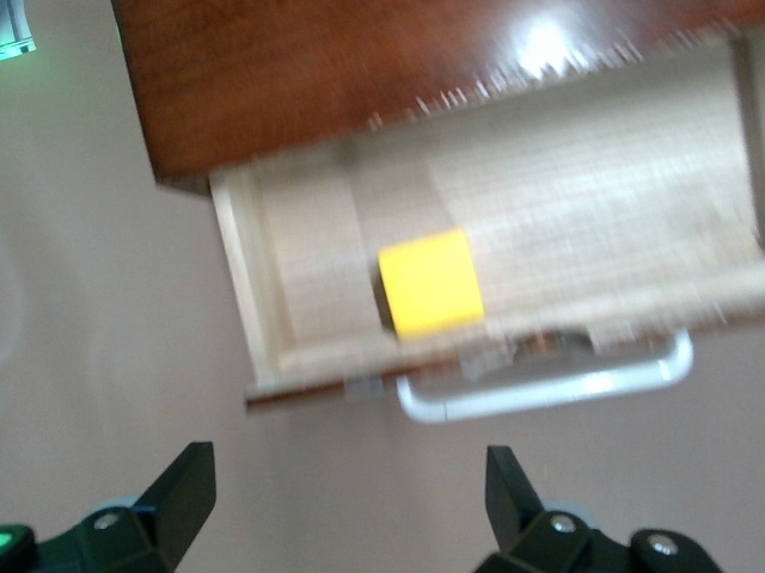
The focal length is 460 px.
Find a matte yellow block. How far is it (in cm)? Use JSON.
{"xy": [428, 273], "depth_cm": 24.8}
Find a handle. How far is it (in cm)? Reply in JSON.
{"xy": [654, 370], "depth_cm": 25.2}
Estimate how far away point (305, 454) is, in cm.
44.7
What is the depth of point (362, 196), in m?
0.30
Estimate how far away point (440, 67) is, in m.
0.20
